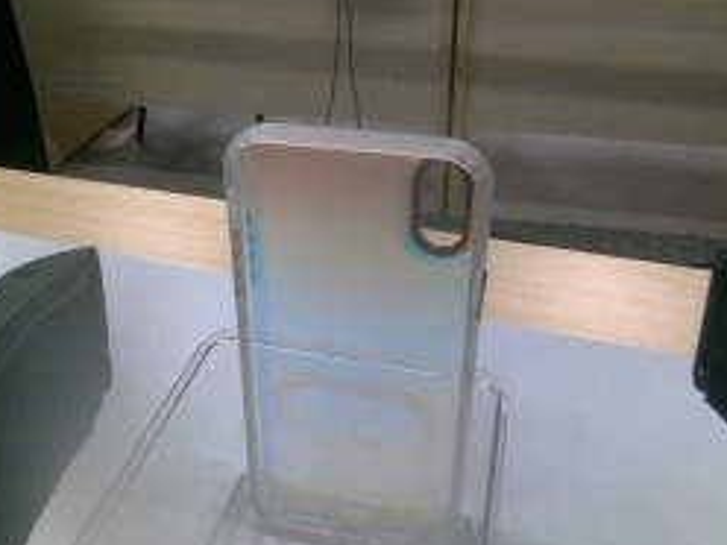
What's the minimum gripper opening that fits around the phone case?

7.5 cm

For this image, determine the depth of the phone case.

19.0 cm

